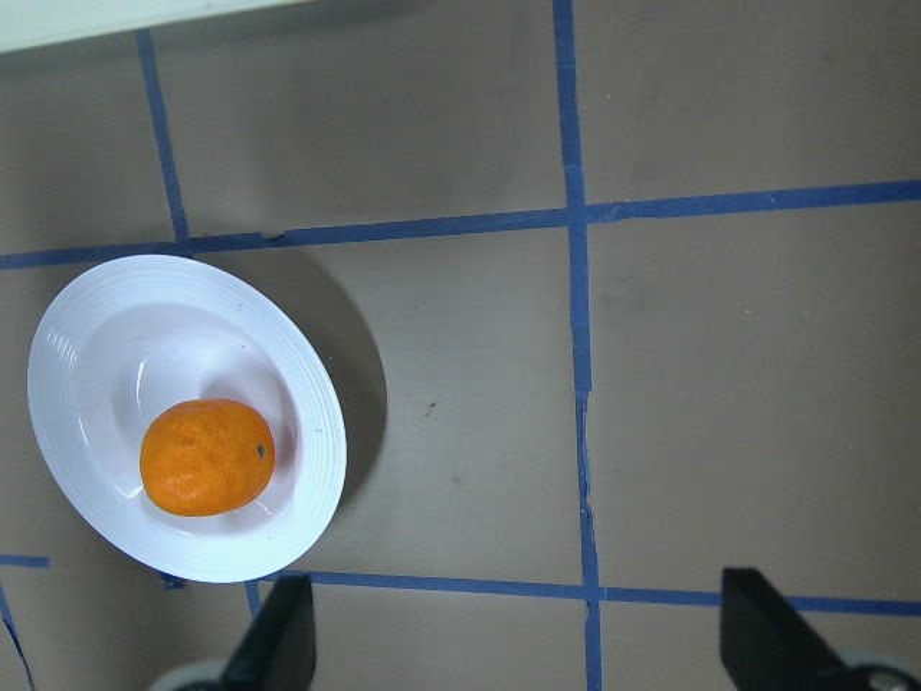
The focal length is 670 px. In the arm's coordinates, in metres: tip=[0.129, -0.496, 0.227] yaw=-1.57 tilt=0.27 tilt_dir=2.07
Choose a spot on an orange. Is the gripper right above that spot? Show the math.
Orange: pixel (209, 446)
Spot straight below the gripper: (583, 356)
Gap right in the image ≈ -0.207 m
Gap up in the image ≈ -0.047 m
Image right, in the arm's axes = (cos(yaw), sin(yaw)) = (cos(-1.57), sin(-1.57)) = (0.001, -1.000)
Image up, in the arm's axes = (-sin(yaw), cos(yaw)) = (1.000, 0.001)
Move = gap right × image right + gap up × image up = -0.207 × (0.001, -1.000) + (-0.047) × (1.000, 0.001) = (-0.047, 0.207) m
Target = tip + move = (0.129, -0.496) + (-0.047, 0.207) = (0.082, -0.289) m
Length of the move = √((-0.047)² + 0.207²) = 0.212 m
Lined up (within 0.02 m)? 0.212 ≥ 0.02, so no
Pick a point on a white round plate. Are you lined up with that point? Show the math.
White round plate: pixel (148, 331)
Spot straight below the gripper: (583, 356)
Gap right in the image ≈ -0.270 m
Gap up in the image ≈ 0.011 m
Image right, in the arm's axes = (cos(yaw), sin(yaw)) = (cos(-1.57), sin(-1.57)) = (0.001, -1.000)
Image up, in the arm's axes = (-sin(yaw), cos(yaw)) = (1.000, 0.001)
Move = gap right × image right + gap up × image up = -0.270 × (0.001, -1.000) + 0.011 × (1.000, 0.001) = (0.011, 0.270) m
Target = tip + move = (0.129, -0.496) + (0.011, 0.270) = (0.140, -0.226) m
Length of the move = √(0.011² + 0.270²) = 0.270 m
Lined up (within 0.02 m)? 0.270 ≥ 0.02, so no
